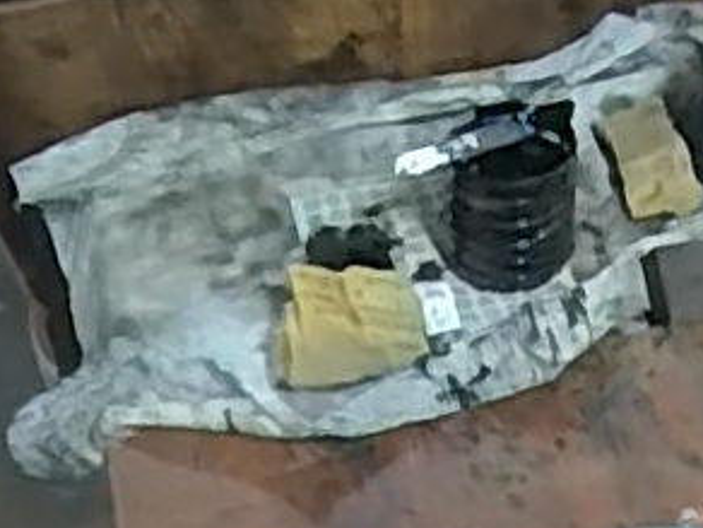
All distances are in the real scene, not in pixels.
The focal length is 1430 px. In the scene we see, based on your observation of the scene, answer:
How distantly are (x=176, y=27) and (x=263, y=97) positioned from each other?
0.071 m

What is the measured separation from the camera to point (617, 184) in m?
0.760

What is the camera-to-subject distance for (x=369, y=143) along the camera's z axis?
30.95 inches

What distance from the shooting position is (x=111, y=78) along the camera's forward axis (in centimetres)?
80.8

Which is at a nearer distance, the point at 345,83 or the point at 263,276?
the point at 263,276

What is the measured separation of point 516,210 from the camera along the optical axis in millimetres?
679

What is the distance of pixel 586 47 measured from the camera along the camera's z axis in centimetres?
79.4

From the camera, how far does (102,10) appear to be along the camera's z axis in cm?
77.0

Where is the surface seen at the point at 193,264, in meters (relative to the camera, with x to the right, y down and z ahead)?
(-0.081, 0.000, 0.753)

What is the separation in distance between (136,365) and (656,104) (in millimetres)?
313

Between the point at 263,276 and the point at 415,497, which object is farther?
the point at 263,276

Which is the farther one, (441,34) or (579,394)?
(441,34)

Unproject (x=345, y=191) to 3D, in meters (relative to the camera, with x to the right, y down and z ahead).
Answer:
(-0.003, -0.039, 0.777)

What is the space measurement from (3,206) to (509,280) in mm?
305

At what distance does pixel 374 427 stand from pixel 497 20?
11.15 inches

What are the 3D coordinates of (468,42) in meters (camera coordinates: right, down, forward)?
(0.067, -0.126, 0.822)

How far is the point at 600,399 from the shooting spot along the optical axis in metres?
0.640

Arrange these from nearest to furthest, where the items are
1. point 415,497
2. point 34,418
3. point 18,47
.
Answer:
point 415,497
point 34,418
point 18,47

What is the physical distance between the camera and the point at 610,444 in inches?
24.51

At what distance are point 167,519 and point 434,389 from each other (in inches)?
5.14

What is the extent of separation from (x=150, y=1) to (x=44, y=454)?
9.60 inches

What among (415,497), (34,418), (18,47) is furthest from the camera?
(18,47)

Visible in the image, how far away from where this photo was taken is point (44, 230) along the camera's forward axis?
0.831m
